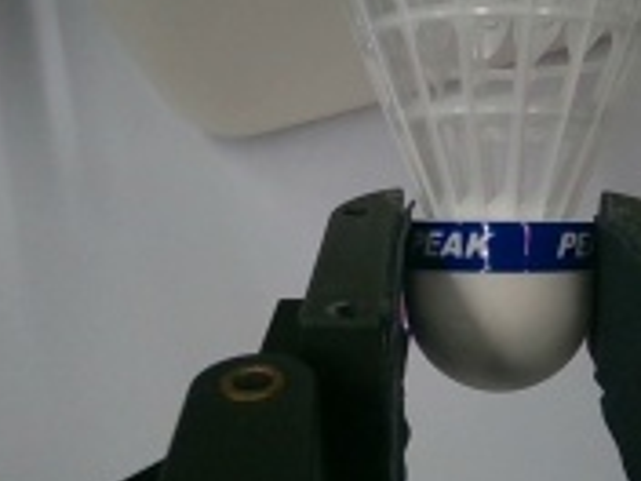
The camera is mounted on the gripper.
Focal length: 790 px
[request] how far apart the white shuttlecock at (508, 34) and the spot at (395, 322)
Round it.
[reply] The 3D distance between the white shuttlecock at (508, 34) and the spot at (395, 322) comes to 3 centimetres.
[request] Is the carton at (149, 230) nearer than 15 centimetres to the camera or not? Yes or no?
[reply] I don't see any carton in this image.
